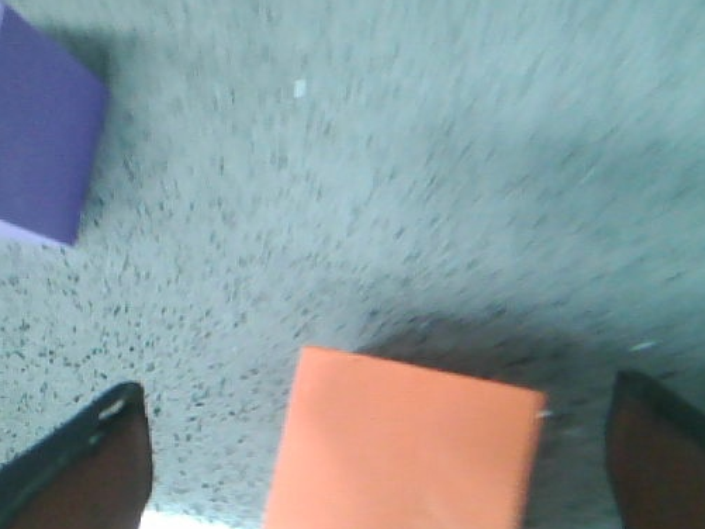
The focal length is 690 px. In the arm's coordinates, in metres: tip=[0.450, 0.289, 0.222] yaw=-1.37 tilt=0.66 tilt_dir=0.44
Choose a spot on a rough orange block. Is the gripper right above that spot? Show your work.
Rough orange block: pixel (398, 494)
Going straight down, the gripper lands at: (428, 431)
Offset right in the image: about -0.008 m
Offset up in the image: about -0.014 m
Image right, in the arm's axes = (cos(yaw), sin(yaw)) = (cos(-1.37), sin(-1.37)) = (0.199, -0.980)
Image up, in the arm's axes = (-sin(yaw), cos(yaw)) = (0.980, 0.199)
Move = offset right * image right + offset up * image up = -0.008 * (0.199, -0.980) + (-0.014) * (0.980, 0.199) = (-0.015, 0.005) m
Target = tip + move = (0.450, 0.289) + (-0.015, 0.005) = (0.435, 0.294) m
Length of the move = sqrt((-0.015)^2 + 0.005^2) = 0.016 m
Lined up (within 0.02 m)? 0.016 < 0.02, so yes
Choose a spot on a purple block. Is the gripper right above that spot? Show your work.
Purple block: pixel (17, 107)
Going straight down, the gripper lands at: (428, 431)
Offset right in the image: about -0.120 m
Offset up in the image: about 0.095 m
Image right, in the arm's axes = (cos(yaw), sin(yaw)) = (cos(-1.37), sin(-1.37)) = (0.199, -0.980)
Image up, in the arm's axes = (-sin(yaw), cos(yaw)) = (0.980, 0.199)
Move = offset right * image right + offset up * image up = -0.120 * (0.199, -0.980) + 0.095 * (0.980, 0.199) = (0.069, 0.137) m
Target = tip + move = (0.450, 0.289) + (0.069, 0.137) = (0.519, 0.426) m
Length of the move = sqrt(0.069^2 + 0.137^2) = 0.153 m
Lined up (within 0.02 m)? 0.153 >= 0.02, so no
